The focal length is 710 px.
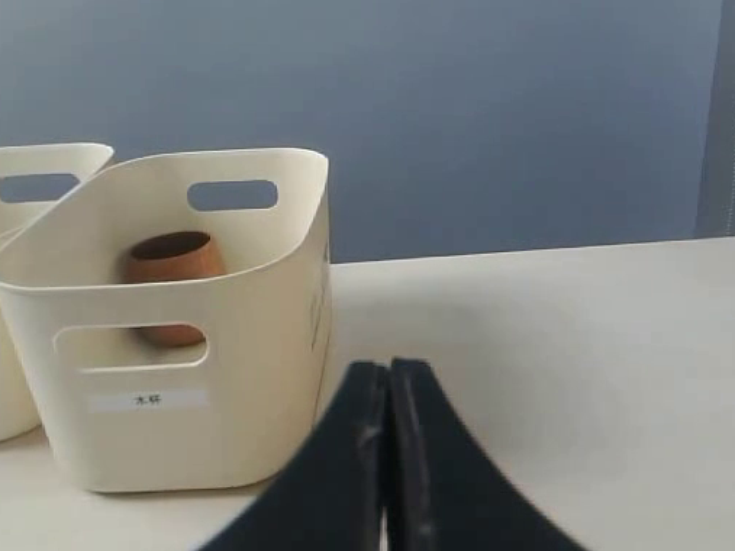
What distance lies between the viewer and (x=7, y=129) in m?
0.920

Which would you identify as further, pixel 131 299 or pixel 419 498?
pixel 131 299

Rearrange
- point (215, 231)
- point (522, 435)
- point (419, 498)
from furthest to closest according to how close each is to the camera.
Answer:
point (215, 231)
point (522, 435)
point (419, 498)

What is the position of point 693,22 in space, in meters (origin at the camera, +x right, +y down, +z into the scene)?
(0.391, -0.303, 0.830)

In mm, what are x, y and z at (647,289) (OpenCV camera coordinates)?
(239, 12, 607)

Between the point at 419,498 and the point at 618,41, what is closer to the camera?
the point at 419,498

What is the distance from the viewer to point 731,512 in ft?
1.266

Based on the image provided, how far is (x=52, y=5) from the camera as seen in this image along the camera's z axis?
2.774 feet

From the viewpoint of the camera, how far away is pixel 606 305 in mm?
588

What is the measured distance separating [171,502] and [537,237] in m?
0.655

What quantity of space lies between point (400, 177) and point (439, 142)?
0.069 meters

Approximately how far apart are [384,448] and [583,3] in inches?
33.26

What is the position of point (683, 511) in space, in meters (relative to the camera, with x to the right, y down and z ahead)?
(0.169, 0.126, 0.391)

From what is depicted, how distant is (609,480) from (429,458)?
0.366m

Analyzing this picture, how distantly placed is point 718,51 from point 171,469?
2.563 feet

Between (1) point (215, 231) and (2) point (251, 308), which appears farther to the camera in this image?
(1) point (215, 231)

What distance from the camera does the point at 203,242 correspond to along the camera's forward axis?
60.5 cm

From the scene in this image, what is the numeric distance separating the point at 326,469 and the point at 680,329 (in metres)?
0.522

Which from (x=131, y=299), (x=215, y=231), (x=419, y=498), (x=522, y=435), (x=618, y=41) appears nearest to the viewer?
(x=419, y=498)

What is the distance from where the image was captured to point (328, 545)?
0.069m

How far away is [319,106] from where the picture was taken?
88.7 cm

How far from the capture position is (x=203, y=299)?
1.243 feet

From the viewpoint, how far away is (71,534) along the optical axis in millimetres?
419
